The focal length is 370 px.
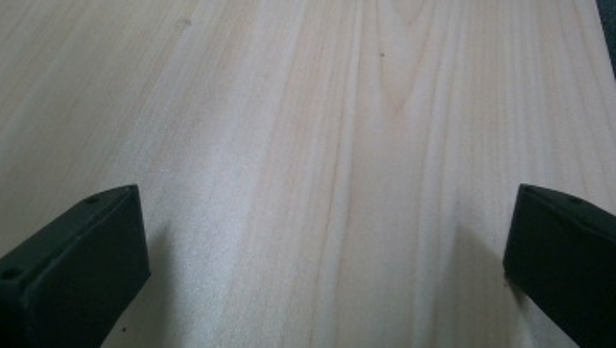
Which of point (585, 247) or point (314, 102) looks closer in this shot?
point (585, 247)

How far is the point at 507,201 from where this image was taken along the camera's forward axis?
0.356 feet

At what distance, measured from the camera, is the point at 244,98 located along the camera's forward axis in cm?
12.0

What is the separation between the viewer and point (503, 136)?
119 millimetres

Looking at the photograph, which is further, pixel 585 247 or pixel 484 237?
pixel 484 237

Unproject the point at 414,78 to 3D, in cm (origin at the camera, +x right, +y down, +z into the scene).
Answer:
(3.6, -3.3, 12.8)

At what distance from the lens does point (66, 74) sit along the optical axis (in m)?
0.121

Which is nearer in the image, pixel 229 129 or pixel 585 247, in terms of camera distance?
pixel 585 247

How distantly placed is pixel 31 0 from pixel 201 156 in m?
0.100

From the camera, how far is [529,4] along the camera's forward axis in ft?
0.488

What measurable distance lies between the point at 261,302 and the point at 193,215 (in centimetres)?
3.0

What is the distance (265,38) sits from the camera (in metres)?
0.133

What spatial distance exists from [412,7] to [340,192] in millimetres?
85

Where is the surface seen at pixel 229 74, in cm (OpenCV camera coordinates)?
(-2.7, -3.4, 12.5)

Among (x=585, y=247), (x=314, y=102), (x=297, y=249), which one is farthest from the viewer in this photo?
(x=314, y=102)

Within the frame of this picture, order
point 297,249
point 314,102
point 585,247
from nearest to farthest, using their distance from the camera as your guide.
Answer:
point 585,247
point 297,249
point 314,102

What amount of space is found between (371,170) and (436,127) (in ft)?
0.088

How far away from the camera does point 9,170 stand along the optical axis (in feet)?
0.340

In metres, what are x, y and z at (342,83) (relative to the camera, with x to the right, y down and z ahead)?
(0.011, -0.030, 0.125)

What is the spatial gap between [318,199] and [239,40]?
0.220ft

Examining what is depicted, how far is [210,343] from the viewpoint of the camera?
87mm

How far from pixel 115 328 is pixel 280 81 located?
8.6 centimetres

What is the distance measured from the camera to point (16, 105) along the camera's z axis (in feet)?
0.374
